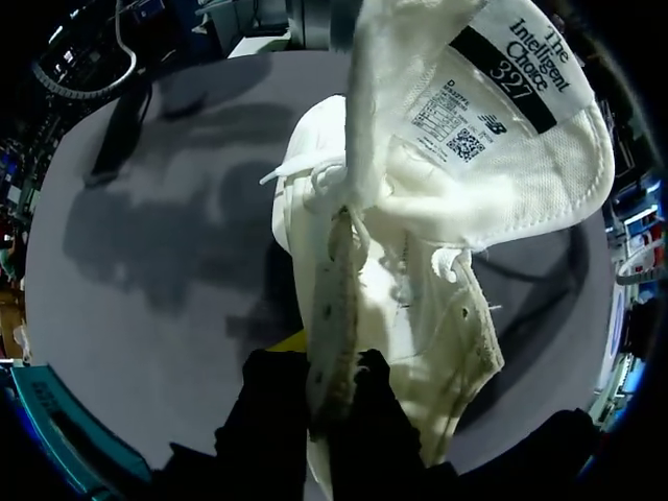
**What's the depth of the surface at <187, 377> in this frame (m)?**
0.146 m

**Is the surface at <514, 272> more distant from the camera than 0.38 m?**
No

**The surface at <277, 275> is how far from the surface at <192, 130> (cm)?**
19.7 cm

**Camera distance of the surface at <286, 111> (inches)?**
7.8 in

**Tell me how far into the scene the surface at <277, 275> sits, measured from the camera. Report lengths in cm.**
16.8 cm

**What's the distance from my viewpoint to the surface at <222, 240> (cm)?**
17.2 cm

